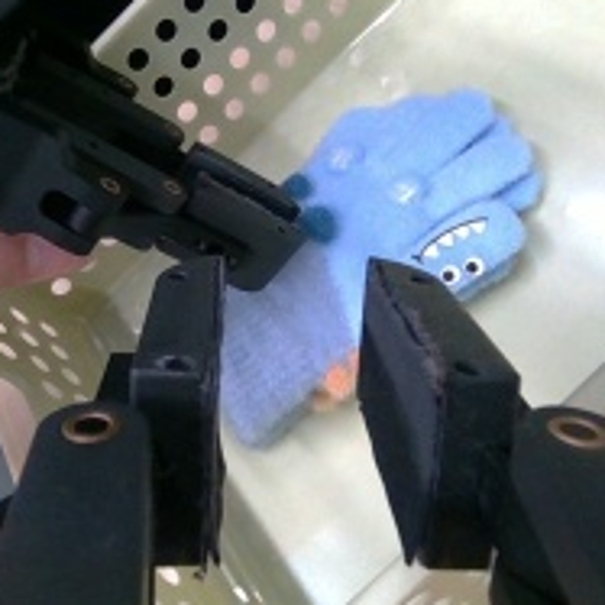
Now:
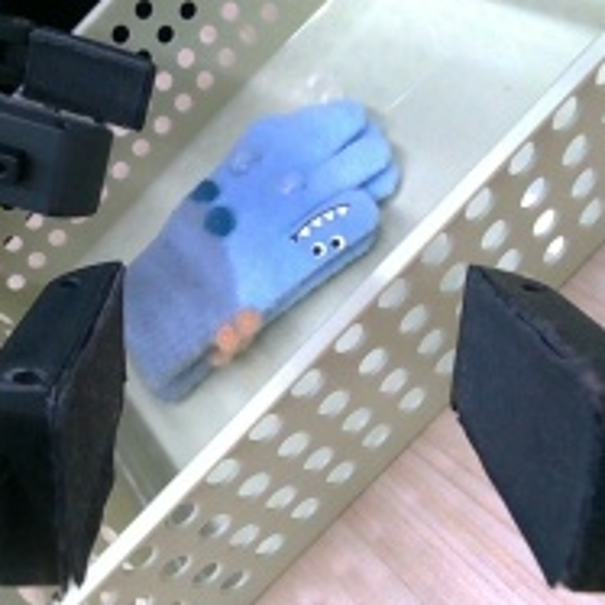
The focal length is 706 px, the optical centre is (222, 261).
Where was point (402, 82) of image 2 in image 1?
[537, 67]
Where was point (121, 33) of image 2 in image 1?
out of view
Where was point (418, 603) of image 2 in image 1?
out of view
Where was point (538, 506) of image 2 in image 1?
on the gripper
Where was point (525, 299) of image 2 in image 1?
on the gripper
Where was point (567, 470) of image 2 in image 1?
on the gripper
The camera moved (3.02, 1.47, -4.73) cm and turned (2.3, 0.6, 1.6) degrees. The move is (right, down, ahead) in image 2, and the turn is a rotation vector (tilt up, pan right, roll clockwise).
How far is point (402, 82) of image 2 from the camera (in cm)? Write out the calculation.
Same point in image 1: (537, 67)
Lens distortion: small
Corrected for the turn = (537, 67) rotated by (-2.3, -0.6, -1.6) degrees = (520, 90)
Shift in x = 520 - 402 = 118 px
Pixels from centre = 520 - 222 = 298 px
Depth = (focal length · move right - pixels from centre · move ahead) / shift = (706 · 3.02 - 298 · (-4.73)) / 118 = (2132.12 - (-1409.54)) / 118 = 3541.66 / 118 = 30.0 cm
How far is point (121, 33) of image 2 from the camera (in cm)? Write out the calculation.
Same point in image 1: out of view, so can't triangulate
Depth by eye ≈ 31.6 cm
